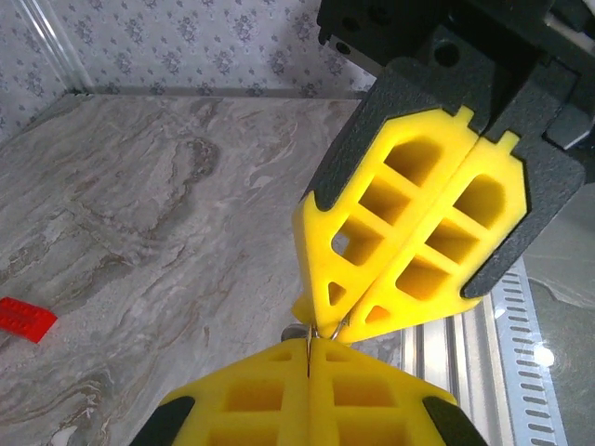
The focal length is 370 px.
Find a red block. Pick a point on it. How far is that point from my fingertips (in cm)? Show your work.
Where the fingertips would meet: at (307, 360), depth ≈ 9.3 cm
Red block: at (28, 321), depth ≈ 38.5 cm
Forward = object depth - fingertip depth = 38.5 - 9.3 = 29.2 cm
Right of the fingertips ≈ -29.3 cm
Down from the fingertips ≈ 6.9 cm
Distance = √(forward² + right² + down²) = √(29.2² + (-29.3)² + 6.9²) = 41.9 cm
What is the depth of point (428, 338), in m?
0.35
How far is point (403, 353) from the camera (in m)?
0.35
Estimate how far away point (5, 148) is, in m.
0.66
